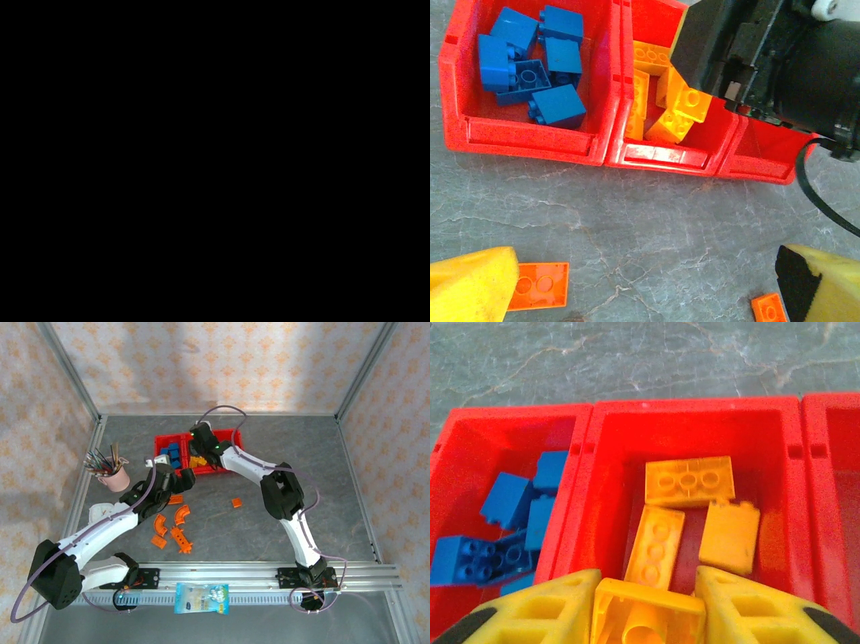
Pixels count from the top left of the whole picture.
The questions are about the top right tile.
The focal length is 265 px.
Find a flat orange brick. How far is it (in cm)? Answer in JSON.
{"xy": [541, 285], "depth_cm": 20.1}
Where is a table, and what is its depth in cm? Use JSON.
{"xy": [665, 222], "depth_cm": 27.4}
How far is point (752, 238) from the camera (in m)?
0.31
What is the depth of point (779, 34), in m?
0.13
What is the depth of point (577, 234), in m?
0.23
